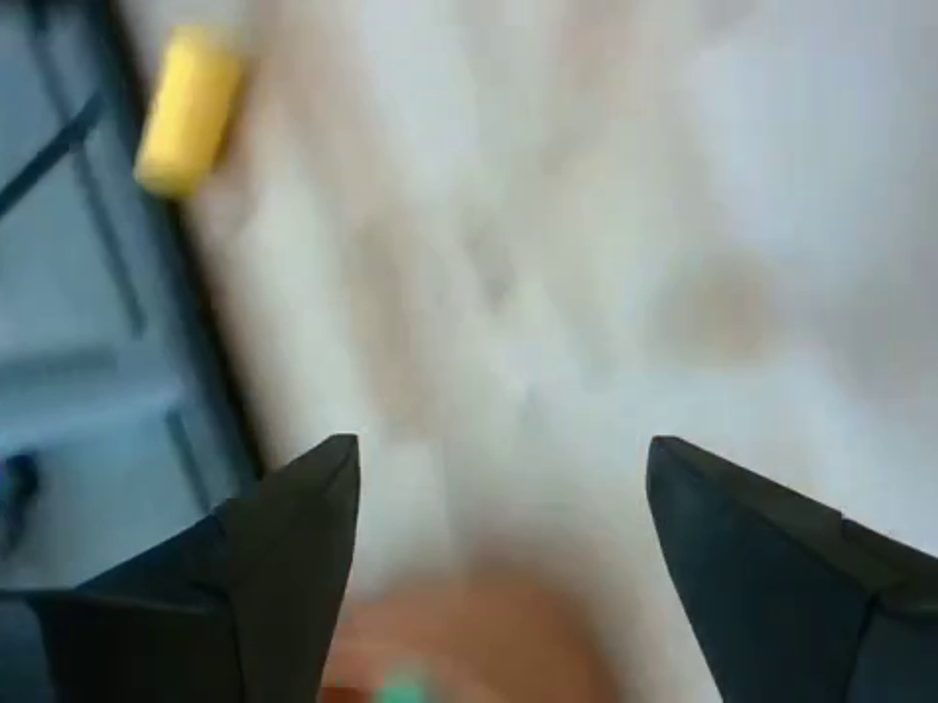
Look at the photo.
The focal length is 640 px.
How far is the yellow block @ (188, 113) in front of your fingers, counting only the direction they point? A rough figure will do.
190 mm
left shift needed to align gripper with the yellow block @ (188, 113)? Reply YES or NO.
YES
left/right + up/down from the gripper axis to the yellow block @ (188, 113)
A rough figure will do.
123 mm left, 60 mm up
